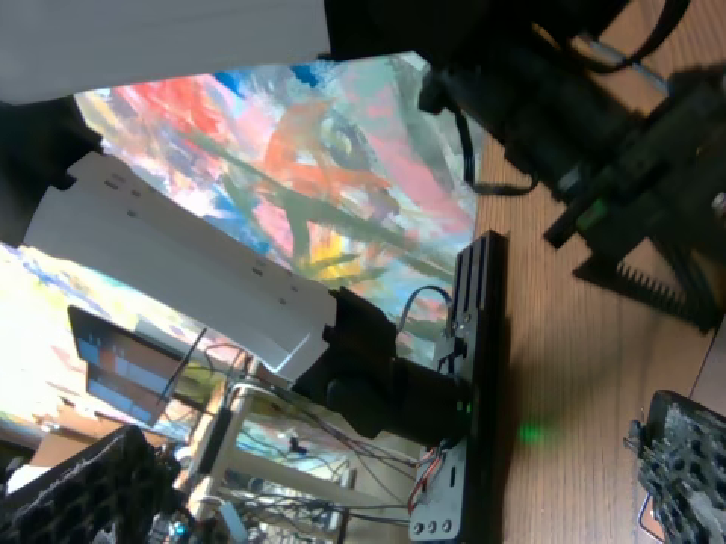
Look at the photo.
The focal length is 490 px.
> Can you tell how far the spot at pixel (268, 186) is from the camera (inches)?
44.0 inches
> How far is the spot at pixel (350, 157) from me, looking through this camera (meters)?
1.002 meters
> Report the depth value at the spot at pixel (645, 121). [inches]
8.9 inches
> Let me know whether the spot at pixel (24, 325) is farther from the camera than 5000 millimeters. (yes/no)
No
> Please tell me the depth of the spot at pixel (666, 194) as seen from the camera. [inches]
7.6 inches
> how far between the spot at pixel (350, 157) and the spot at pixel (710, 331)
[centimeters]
81.1 centimeters
